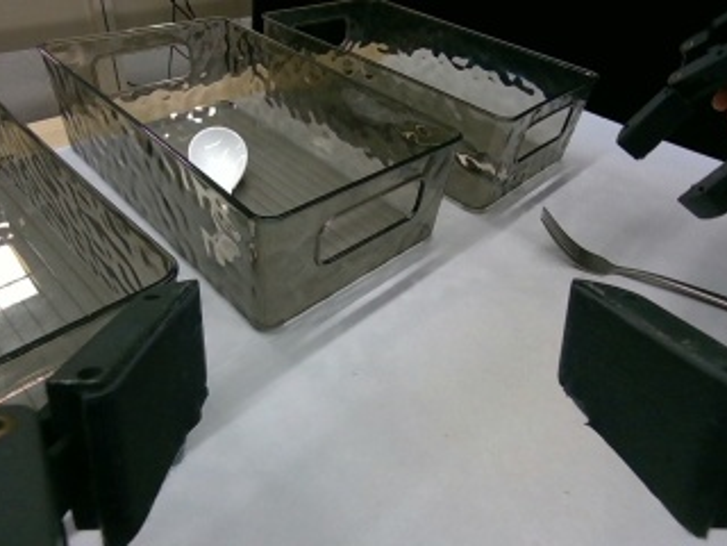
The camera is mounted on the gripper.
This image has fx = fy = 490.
> Which of the spot at pixel (680, 221) and the spot at pixel (344, 408) is at the greater distance from the camera?
The spot at pixel (680, 221) is deeper.
> Depth difference? the spot at pixel (212, 169) vs. the spot at pixel (271, 235). A rough figure will do.
I'd say 13 cm.
> Length of the straight line joining the spot at pixel (146, 249) and the spot at pixel (344, 408)? A rough figure will do.
Around 12 cm.
> Compare the depth of the spot at pixel (146, 249) and the spot at pixel (721, 108); which is closer to the camera?
The spot at pixel (146, 249) is nearer.
